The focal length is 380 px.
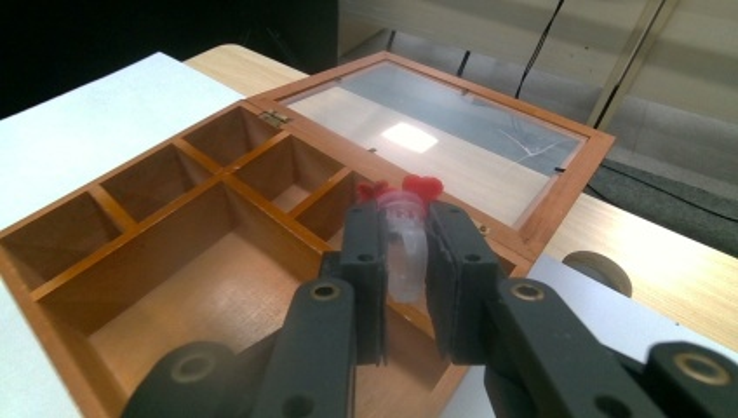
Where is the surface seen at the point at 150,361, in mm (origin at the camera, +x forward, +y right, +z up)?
(222, -129, -90)

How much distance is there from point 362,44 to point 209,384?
211.3 centimetres

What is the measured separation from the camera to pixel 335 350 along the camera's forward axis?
0.05m

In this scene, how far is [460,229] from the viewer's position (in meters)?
0.09

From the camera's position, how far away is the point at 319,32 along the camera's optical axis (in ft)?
4.00

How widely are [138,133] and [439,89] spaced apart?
11.87 inches

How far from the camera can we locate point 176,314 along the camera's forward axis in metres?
0.24

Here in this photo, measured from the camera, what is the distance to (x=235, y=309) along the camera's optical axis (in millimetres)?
244

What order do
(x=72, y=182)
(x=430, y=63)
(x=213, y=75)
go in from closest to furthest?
(x=72, y=182)
(x=213, y=75)
(x=430, y=63)

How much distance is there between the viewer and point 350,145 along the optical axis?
284 mm

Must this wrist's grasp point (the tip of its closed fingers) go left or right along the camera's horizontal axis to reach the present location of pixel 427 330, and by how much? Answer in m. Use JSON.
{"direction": "right", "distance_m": 0.020}

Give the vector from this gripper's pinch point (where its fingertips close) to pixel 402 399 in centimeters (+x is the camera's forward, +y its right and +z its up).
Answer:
(9.5, 1.0, -9.9)

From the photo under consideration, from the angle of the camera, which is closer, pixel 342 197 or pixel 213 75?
pixel 342 197

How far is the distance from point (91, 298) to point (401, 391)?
0.19m

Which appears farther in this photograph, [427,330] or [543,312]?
[427,330]

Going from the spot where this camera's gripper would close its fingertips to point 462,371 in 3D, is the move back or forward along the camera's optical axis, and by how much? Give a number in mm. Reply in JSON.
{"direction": "forward", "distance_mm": 56}

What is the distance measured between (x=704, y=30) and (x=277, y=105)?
130.9cm

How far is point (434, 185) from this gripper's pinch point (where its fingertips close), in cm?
1.8

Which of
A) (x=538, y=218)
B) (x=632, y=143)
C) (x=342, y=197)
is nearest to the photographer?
(x=538, y=218)

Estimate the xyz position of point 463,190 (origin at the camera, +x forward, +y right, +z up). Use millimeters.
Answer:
(267, 67, 12)

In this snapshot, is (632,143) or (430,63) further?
(430,63)

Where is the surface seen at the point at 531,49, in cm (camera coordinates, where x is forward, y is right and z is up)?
(128.5, 55.8, 54.2)

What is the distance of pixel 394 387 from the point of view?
211 millimetres

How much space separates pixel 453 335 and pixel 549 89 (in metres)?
1.86

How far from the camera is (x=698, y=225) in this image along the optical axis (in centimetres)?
122.7

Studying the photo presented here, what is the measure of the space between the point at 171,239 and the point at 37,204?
159 millimetres

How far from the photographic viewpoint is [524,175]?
284 millimetres
